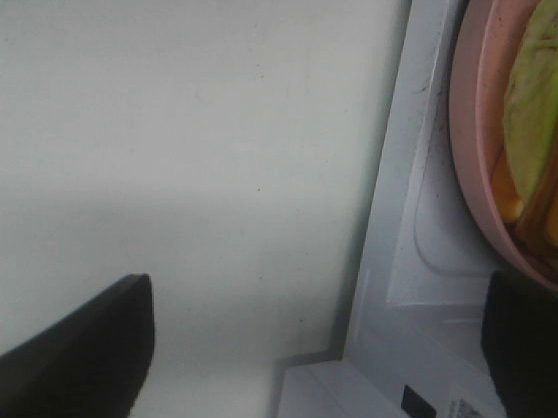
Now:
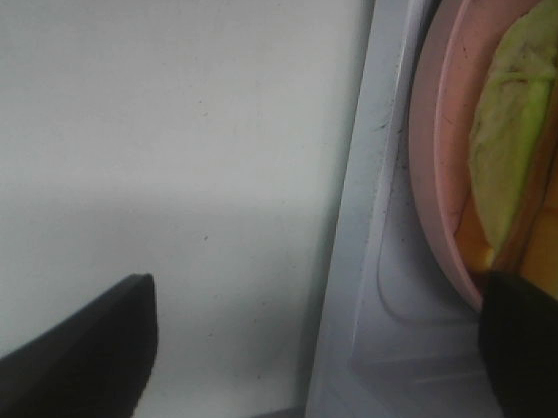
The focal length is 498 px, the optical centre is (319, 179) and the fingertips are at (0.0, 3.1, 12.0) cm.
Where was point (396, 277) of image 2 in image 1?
[431, 229]
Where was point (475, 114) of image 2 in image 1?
[510, 77]
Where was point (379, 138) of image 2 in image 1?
[419, 100]
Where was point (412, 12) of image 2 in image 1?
out of view
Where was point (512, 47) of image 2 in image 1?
[544, 17]
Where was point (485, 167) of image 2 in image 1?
[517, 125]
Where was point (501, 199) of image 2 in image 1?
[531, 155]
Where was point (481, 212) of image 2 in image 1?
[512, 166]
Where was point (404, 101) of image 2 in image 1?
[444, 66]
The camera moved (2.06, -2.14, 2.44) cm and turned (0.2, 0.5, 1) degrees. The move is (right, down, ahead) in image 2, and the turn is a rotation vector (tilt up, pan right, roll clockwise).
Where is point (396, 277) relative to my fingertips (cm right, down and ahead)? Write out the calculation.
Same point in image 1: (431, 229)
Lens distortion: small
With the camera's turn undone = (431, 229) rotated by (-0.2, -0.5, -1) degrees = (427, 229)
Parallax in y = 229 − 277 = -48 px
Pixels from centre = 229 − 179 = 50 px
Depth = (focal length × move down − pixels from centre × move ahead) / parallax = (498 × (-2.14) − 50 × 2.44) / (-48) = (-1065.72 − 122) / (-48) = -1187.72 / (-48) = 24.7 cm
Right of the camera = (x − centre x) × depth / focal length = (396 − 319) × 24.7 / 498 = 3.8 cm
Down from the camera = (y − centre y) × depth / focal length = (277 − 179) × 24.7 / 498 = 4.9 cm
Offset = (right, down, depth) − fingertips = (3.8, 4.9, 24.7) − (0.0, 3.1, 12.0) = (3.8, 1.8, 12.7) cm
Between the fingers? no
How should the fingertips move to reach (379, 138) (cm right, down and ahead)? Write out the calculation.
Same point in image 1: (419, 100)
Lens distortion: small
With the camera's turn undone = (419, 100) rotated by (-0.2, -0.5, -1) degrees = (413, 100)
Parallax in y = 100 − 138 = -38 px
Pixels from centre = 100 − 179 = -79 px
Depth = (focal length × move down − pixels from centre × move ahead) / parallax = (498 × (-2.14) − (-79) × 2.44) / (-38) = (-1065.72 − (-192.76)) / (-38) = -872.96 / (-38) = 23.0 cm
Right of the camera = (x − centre x) × depth / focal length = (379 − 319) × 23.0 / 498 = 2.8 cm
Down from the camera = (y − centre y) × depth / focal length = (138 − 179) × 23.0 / 498 = -1.9 cm
Offset = (right, down, depth) − fingertips = (2.8, -1.9, 23.0) − (0.0, 3.1, 12.0) = (2.8, -5.0, 11.0) cm
Between the fingers? no
